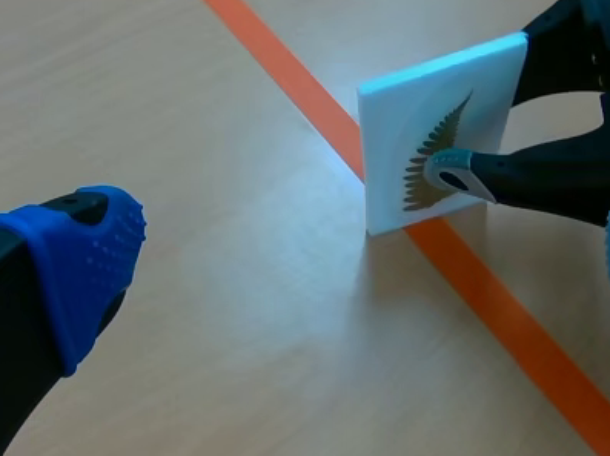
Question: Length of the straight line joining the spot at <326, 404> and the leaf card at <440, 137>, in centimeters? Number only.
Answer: 12.0

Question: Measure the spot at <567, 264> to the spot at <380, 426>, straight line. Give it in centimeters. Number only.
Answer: 11.3

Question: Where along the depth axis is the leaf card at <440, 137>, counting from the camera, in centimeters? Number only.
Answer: 23.5

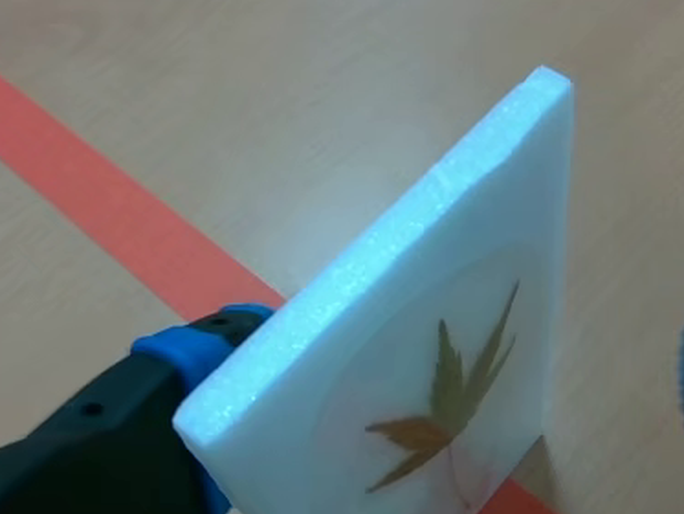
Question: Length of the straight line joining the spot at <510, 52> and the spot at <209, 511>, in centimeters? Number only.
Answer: 15.7

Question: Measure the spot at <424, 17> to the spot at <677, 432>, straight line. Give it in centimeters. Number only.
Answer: 14.3

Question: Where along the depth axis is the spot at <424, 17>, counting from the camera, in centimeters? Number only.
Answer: 22.2

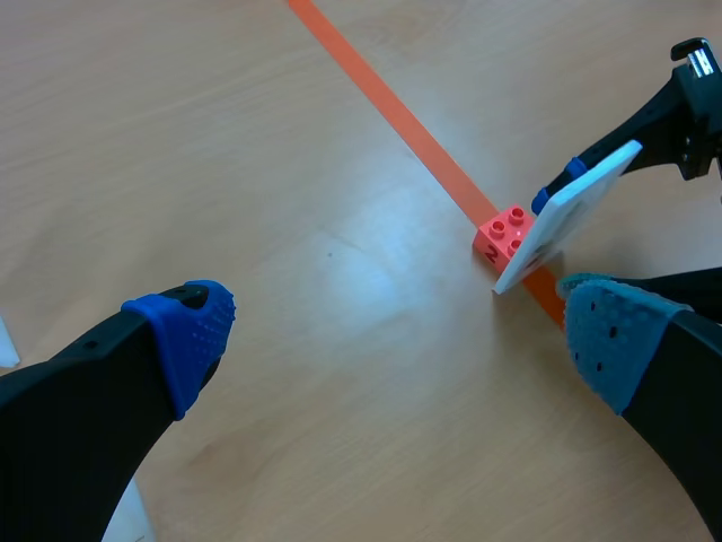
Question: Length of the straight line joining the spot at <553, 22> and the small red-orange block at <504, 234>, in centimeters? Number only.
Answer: 21.6

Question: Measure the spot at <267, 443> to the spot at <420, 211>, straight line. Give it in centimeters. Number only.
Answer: 16.4

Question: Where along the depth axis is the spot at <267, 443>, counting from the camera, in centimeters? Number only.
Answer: 23.0

